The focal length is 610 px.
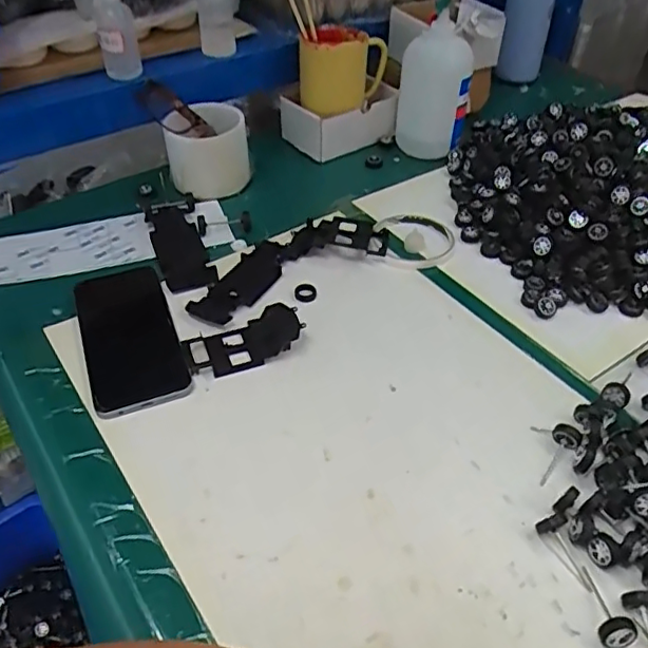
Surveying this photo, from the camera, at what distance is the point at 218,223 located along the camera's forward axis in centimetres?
63.3

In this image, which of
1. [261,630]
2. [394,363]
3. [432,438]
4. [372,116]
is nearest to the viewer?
[261,630]

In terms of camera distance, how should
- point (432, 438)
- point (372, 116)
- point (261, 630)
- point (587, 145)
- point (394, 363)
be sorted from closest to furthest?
point (261, 630)
point (432, 438)
point (394, 363)
point (587, 145)
point (372, 116)

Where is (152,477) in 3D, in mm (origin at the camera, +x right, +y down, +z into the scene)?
(-119, 107, 427)

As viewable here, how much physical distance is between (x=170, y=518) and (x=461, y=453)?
207 mm

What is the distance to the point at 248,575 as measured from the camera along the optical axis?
0.377 metres

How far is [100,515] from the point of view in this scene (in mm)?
405

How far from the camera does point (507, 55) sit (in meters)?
0.851

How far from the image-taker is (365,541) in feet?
1.281

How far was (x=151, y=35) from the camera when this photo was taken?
690mm

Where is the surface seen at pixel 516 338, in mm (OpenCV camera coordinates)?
(169, 13, 541)

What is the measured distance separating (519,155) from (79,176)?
0.646m

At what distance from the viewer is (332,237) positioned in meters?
0.594

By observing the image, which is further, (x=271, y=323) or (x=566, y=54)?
(x=566, y=54)

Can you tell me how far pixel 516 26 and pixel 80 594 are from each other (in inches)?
32.77

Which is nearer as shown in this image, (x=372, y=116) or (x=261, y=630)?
(x=261, y=630)

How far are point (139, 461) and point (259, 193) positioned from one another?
1.149ft

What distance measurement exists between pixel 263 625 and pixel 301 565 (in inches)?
1.66

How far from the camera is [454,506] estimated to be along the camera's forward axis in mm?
410

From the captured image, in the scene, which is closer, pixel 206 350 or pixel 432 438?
pixel 432 438

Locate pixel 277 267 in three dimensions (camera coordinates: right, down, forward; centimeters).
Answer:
(-4.4, -5.3, 58.1)

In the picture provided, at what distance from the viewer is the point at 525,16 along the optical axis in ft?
2.706

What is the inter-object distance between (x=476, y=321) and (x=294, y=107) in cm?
34.6
